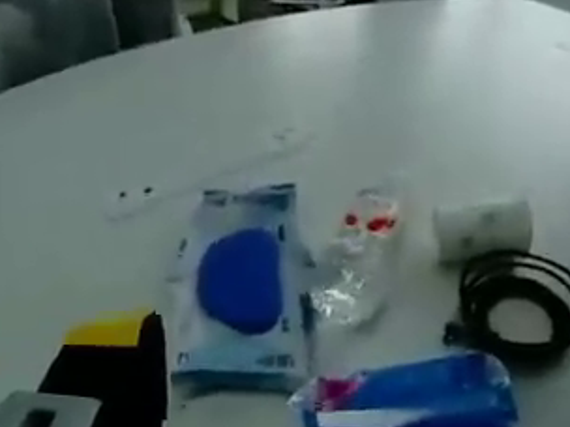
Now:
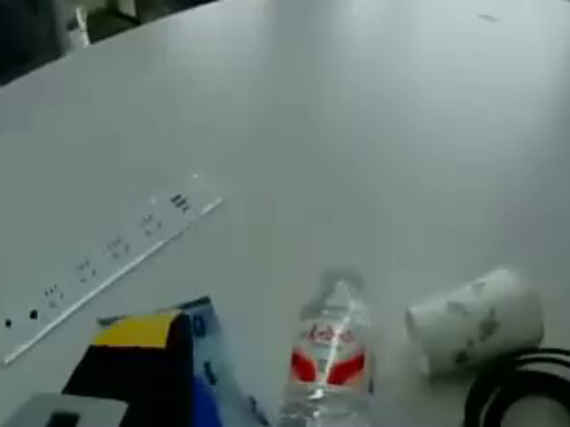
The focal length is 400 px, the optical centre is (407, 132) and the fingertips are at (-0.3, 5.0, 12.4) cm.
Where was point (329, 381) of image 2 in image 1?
[368, 230]
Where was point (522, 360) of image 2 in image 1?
[515, 262]
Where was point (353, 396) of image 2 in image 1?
[383, 245]
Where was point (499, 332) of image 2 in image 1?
[496, 224]
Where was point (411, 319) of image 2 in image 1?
[436, 214]
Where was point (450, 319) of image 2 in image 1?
[464, 214]
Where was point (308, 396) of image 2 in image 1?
[351, 243]
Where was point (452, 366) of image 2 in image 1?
[459, 250]
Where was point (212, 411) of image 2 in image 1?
[275, 258]
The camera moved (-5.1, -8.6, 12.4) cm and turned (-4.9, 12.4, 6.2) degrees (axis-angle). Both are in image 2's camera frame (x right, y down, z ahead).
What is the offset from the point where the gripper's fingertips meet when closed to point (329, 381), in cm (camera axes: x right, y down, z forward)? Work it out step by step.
Same point in image 1: (368, 230)
Lens distortion: too large to triangulate
Estimated depth ≈ 20.9 cm
Right of the camera ≈ -4.8 cm
Down from the camera ≈ 15.4 cm
From the fingertips = (right, down, depth) - fingertips = (-4.8, 15.4, 20.9) - (-0.3, 5.0, 12.4) = (-4.5, 10.4, 8.5) cm
Between the fingers? no
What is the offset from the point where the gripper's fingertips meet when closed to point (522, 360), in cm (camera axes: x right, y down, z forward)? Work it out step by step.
Same point in image 1: (515, 262)
Lens distortion: too large to triangulate
Estimated depth ≈ 26.0 cm
Right of the camera ≈ 8.8 cm
Down from the camera ≈ 17.5 cm
From the fingertips = (right, down, depth) - fingertips = (8.8, 17.5, 26.0) - (-0.3, 5.0, 12.4) = (9.1, 12.5, 13.6) cm
Between the fingers? no
